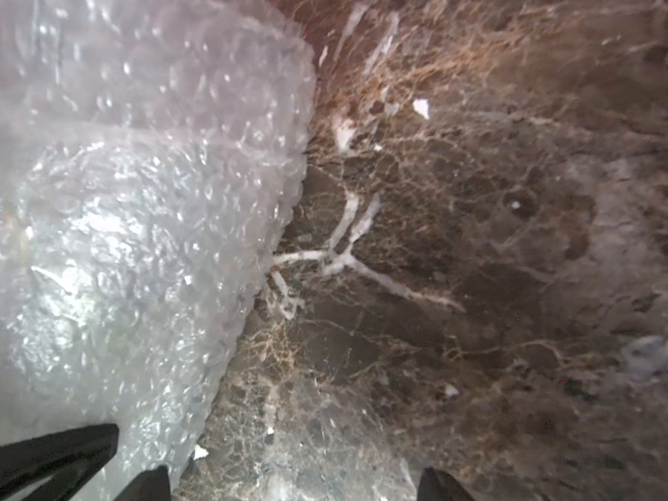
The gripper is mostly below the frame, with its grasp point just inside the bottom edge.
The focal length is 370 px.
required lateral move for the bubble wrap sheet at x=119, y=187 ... left
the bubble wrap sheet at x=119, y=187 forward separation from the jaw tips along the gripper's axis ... 5cm
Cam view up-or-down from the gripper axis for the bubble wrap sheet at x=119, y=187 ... up
